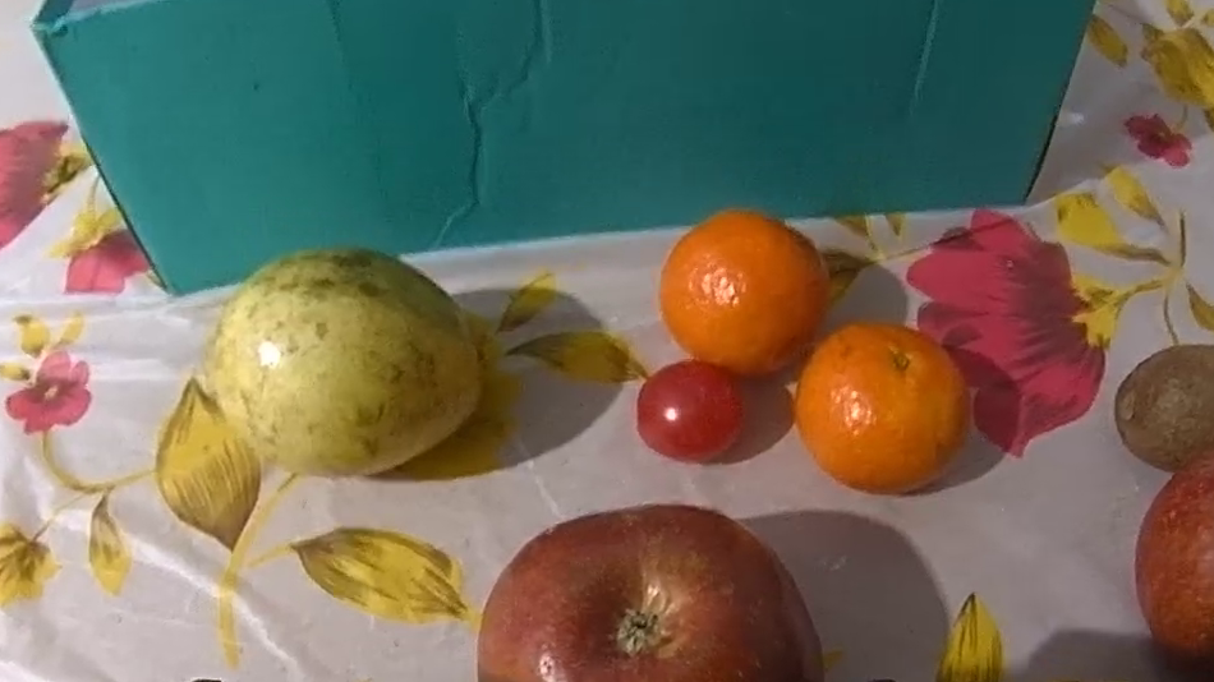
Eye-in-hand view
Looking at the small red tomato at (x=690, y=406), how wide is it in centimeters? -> 2.7 cm
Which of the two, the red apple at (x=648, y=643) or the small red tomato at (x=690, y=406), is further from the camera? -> the small red tomato
